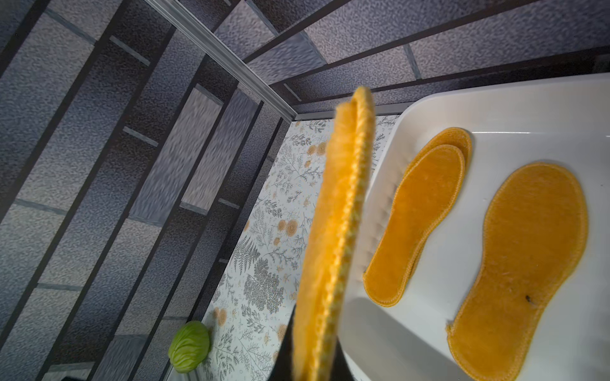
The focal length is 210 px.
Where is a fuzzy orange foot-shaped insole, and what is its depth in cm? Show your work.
Location: (430, 184)
Edge pixels: (377, 303), (456, 128)
Apparent size = sqrt((456 - 377)**2 + (303 - 128)**2) = 192 px
Real size ~ 27.4 cm
Depth = focal length * real size / apparent size = 210 * 27.4 / 192 = 30.0 cm
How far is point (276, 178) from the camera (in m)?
0.637
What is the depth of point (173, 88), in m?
0.536
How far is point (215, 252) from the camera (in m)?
0.677
